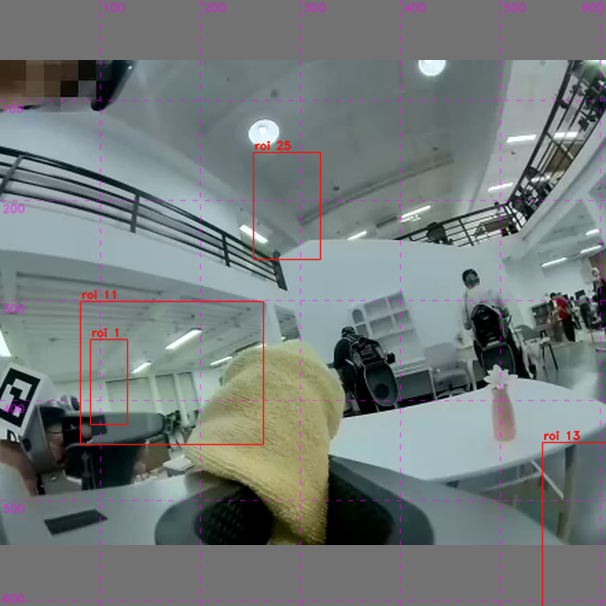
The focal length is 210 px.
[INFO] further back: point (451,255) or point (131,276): point (451,255)
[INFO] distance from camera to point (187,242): 2.61 meters
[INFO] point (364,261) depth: 3.81 meters
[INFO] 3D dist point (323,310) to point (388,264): 1.44 meters
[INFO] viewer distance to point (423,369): 2.70 meters
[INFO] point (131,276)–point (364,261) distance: 3.52 meters
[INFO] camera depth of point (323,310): 3.92 meters
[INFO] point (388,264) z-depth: 3.62 meters
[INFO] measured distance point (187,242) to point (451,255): 4.18 meters
